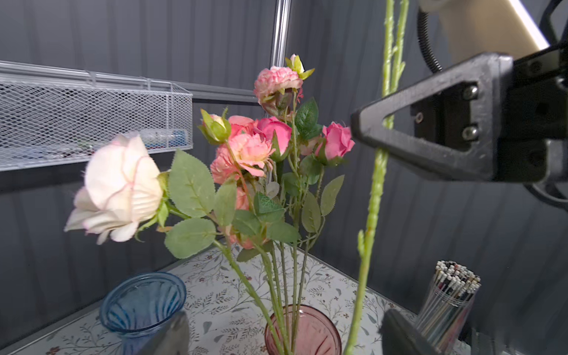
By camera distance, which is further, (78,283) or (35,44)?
(78,283)

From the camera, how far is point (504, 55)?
5.33 inches

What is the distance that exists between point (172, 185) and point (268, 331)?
0.23 meters

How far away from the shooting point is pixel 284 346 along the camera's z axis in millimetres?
325

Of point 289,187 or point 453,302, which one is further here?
point 453,302

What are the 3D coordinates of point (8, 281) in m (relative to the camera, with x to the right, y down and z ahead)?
(-0.504, 0.178, 0.457)

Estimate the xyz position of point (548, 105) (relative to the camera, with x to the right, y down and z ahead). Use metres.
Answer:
(0.129, -0.033, 0.122)

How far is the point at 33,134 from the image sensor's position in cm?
38.4

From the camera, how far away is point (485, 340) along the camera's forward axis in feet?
2.02

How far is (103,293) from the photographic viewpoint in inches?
23.86

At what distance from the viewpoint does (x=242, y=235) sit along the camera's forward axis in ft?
0.97

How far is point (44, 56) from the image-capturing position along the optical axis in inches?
16.29

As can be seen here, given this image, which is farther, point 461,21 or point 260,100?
point 260,100

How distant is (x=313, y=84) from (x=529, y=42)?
2.219 feet

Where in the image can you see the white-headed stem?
(372,220)

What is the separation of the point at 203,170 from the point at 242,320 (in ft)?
1.55

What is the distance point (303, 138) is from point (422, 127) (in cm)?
24.2

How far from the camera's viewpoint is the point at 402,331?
79mm
